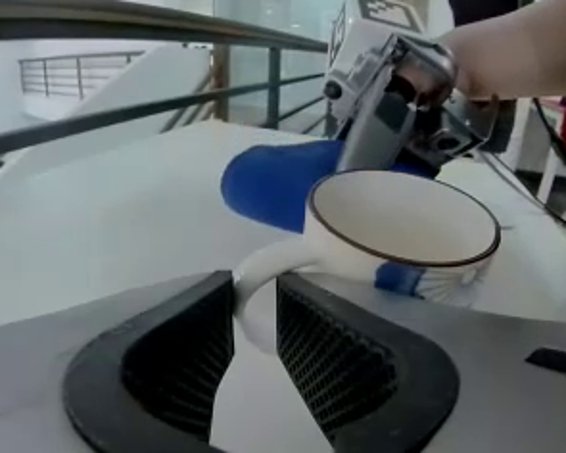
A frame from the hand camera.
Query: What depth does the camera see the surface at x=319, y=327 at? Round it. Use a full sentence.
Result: Along the camera's viewing axis, the surface at x=319, y=327 is 9 centimeters out.
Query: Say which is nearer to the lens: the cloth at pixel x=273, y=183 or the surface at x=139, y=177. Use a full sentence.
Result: Between the cloth at pixel x=273, y=183 and the surface at x=139, y=177, the one more in the foreground is the cloth at pixel x=273, y=183.
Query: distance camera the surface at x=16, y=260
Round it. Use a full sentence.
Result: Seen from the camera, the surface at x=16, y=260 lies at a depth of 20 centimeters.
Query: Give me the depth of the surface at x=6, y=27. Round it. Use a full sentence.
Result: From the viewpoint of this photo, the surface at x=6, y=27 is 26 centimeters away.
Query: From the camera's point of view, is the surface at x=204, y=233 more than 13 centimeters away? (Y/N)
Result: Y
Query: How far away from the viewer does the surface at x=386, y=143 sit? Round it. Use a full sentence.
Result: The surface at x=386, y=143 has a depth from the camera of 17 centimeters.
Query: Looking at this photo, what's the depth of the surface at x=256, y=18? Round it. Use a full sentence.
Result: In this image, the depth of the surface at x=256, y=18 is roughly 408 centimeters.
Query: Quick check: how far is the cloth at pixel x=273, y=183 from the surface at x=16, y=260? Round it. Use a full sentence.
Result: From the cloth at pixel x=273, y=183 to the surface at x=16, y=260 it is 23 centimeters.
